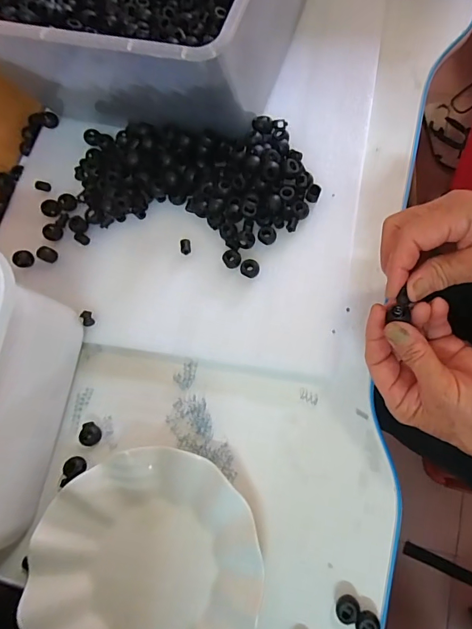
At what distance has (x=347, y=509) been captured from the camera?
32.8 cm

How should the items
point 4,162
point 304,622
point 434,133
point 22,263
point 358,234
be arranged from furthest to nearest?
point 434,133 → point 4,162 → point 22,263 → point 358,234 → point 304,622

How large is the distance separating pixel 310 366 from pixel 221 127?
24.8cm

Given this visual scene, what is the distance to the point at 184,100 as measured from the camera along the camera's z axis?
38.0 cm

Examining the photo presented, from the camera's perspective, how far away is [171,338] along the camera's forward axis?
0.406m

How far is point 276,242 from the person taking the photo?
1.291ft

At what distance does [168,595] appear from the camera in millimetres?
352

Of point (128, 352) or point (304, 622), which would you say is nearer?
point (304, 622)

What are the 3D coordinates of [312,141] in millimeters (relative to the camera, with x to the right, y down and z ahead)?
(87, -183, 416)

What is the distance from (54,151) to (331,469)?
449 millimetres

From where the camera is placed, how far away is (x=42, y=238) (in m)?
0.463

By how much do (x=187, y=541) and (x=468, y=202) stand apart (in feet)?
1.113

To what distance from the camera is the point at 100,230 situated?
45.4 cm

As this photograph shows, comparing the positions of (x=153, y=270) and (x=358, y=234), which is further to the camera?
(x=153, y=270)

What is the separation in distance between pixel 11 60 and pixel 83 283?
0.209 m

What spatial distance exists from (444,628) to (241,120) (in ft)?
3.288

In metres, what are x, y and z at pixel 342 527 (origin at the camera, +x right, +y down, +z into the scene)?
(0.092, 0.172, 0.326)

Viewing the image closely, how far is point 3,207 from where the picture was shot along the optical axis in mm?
512

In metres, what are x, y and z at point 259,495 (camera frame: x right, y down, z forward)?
(0.027, 0.150, 0.350)

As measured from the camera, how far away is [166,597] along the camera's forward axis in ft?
1.154

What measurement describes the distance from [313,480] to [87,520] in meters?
0.189

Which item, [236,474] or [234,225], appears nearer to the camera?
[236,474]

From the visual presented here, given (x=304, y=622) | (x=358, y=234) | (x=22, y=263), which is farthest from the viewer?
(x=22, y=263)
